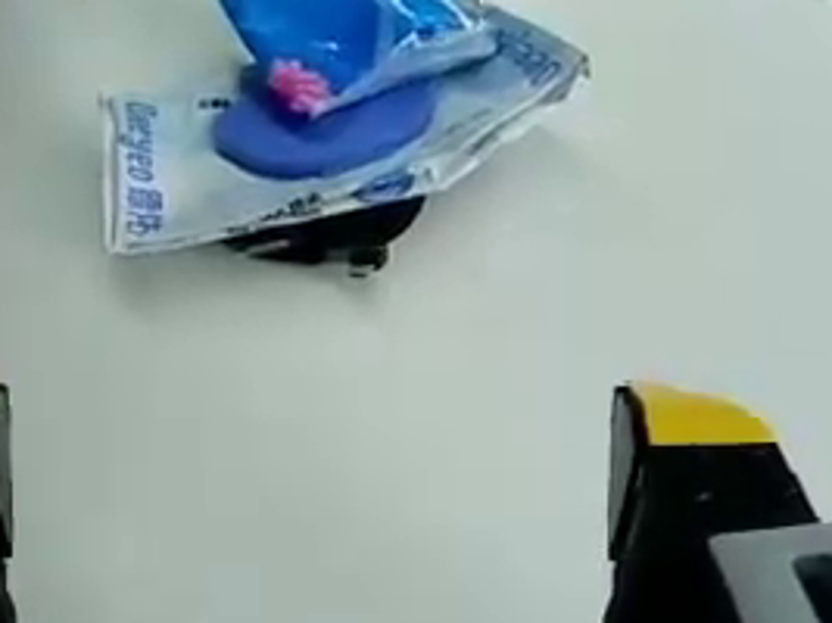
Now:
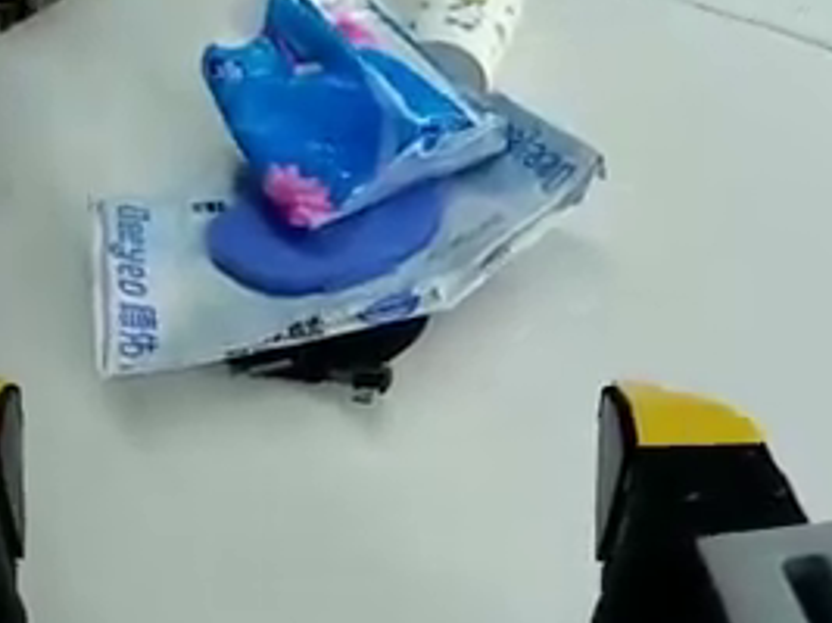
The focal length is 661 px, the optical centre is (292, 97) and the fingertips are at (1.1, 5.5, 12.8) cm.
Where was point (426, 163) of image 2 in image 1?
[421, 58]
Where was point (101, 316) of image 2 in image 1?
[110, 200]
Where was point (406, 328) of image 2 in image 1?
[401, 210]
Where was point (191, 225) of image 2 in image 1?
[197, 121]
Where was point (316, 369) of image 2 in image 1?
[314, 250]
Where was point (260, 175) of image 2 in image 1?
[264, 70]
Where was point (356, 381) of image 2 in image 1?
[353, 259]
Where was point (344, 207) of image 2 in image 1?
[343, 96]
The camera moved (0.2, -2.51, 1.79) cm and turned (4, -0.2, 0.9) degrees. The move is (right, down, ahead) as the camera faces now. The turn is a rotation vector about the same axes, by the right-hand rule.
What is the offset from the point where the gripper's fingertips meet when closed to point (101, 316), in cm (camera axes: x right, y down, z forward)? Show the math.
In image 1: (110, 200)
Lens distortion: too large to triangulate
Estimated depth ~ 24.4 cm
Right of the camera ~ -7.6 cm
Down from the camera ~ 8.7 cm
Offset = (right, down, depth) - fingertips = (-7.6, 8.7, 24.4) - (1.1, 5.5, 12.8) = (-8.7, 3.2, 11.6) cm
Between the fingers? no
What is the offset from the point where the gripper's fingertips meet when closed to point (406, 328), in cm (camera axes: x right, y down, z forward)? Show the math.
In image 1: (401, 210)
Lens distortion: too large to triangulate
Estimated depth ~ 24.7 cm
Right of the camera ~ 4.5 cm
Down from the camera ~ 9.2 cm
Offset = (right, down, depth) - fingertips = (4.5, 9.2, 24.7) - (1.1, 5.5, 12.8) = (3.4, 3.7, 11.9) cm
Between the fingers? no
